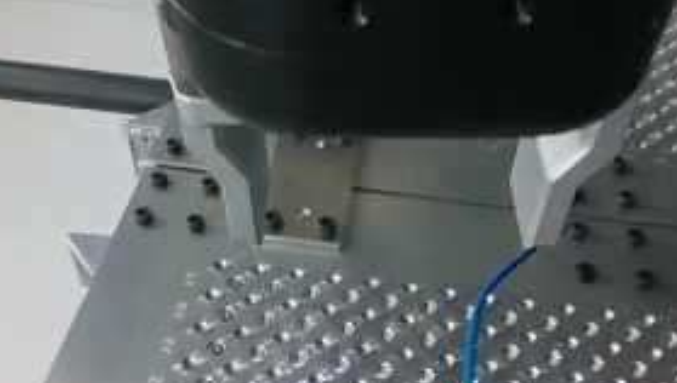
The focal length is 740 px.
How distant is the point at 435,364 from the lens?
0.351 meters

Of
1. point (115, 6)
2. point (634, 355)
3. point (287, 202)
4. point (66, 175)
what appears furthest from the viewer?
point (115, 6)

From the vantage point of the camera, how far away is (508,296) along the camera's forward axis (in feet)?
1.251

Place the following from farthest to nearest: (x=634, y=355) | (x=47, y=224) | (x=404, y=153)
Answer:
(x=47, y=224) → (x=404, y=153) → (x=634, y=355)

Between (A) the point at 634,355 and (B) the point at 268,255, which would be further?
(B) the point at 268,255

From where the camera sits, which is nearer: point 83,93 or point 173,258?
point 173,258

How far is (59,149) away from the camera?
1.555m

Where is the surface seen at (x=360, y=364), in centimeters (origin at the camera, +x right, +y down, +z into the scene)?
(1.0, 8.2, 34.9)

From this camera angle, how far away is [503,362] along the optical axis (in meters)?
0.353

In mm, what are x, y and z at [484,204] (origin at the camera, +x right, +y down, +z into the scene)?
(85, 8, 429)

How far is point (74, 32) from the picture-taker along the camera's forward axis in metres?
1.702

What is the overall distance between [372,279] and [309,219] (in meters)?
0.051

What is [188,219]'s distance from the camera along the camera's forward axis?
405 millimetres

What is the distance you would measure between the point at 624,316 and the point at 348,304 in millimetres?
141

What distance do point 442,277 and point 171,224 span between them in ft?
0.497

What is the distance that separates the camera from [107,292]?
1.229 ft

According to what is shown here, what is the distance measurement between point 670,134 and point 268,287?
28.5cm

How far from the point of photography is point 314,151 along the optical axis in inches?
17.65

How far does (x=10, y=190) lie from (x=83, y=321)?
1225 mm

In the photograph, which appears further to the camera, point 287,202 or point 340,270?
point 287,202

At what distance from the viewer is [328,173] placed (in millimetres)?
436

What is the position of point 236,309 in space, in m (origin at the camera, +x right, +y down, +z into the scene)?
(-0.051, 0.059, 0.369)

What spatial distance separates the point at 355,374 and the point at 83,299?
0.142 m
